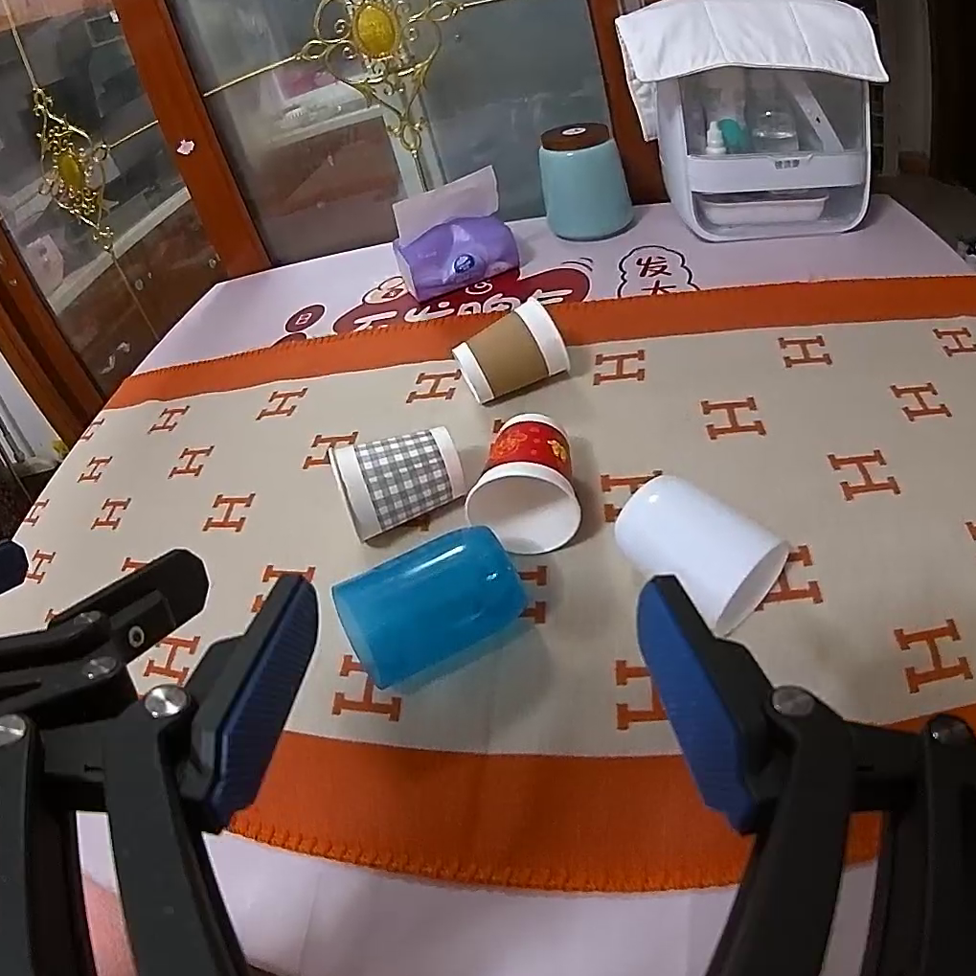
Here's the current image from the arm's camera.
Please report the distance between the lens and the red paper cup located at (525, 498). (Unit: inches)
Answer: That's 14.6 inches.
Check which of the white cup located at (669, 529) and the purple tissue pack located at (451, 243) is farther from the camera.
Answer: I think the purple tissue pack.
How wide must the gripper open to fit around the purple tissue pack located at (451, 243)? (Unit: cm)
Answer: About 13.0 centimetres, judging by the image.
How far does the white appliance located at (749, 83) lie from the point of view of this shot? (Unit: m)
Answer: Depth: 0.517 metres.
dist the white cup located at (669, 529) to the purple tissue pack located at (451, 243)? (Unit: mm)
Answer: Roughly 467 millimetres in a straight line.
